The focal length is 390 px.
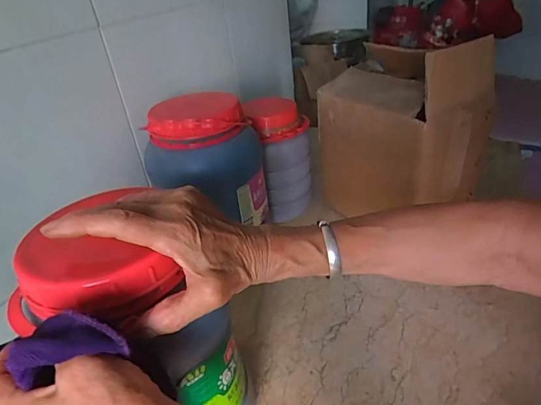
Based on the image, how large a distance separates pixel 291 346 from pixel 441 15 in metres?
2.009

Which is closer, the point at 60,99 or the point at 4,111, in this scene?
the point at 4,111

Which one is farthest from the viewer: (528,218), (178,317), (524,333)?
(524,333)

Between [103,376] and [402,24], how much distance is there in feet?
7.203

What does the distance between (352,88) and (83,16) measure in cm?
41.4

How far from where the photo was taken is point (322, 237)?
315 mm

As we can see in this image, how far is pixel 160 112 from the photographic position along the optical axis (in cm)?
54.0

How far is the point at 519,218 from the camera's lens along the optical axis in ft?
0.975

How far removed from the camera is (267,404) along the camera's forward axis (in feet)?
1.494

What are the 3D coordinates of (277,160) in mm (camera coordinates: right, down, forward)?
(13, -74, 671)

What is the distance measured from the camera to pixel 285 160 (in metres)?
0.674

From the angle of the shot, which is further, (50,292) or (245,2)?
(245,2)

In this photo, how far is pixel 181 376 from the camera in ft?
1.005

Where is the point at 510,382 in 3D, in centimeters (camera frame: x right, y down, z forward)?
(28.1, 21.0, 44.6)

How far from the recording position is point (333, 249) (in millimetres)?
313

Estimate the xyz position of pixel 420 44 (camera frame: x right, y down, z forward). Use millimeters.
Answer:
(824, -871, 2108)

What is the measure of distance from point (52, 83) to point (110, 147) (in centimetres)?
10.9

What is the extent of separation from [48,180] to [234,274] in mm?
340

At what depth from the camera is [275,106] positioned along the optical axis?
26.87 inches

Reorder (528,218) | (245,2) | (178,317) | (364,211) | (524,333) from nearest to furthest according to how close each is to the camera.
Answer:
(178,317)
(528,218)
(524,333)
(364,211)
(245,2)

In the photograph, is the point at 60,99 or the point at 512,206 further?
the point at 60,99

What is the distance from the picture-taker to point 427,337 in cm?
51.1

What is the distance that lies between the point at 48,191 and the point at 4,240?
75 millimetres
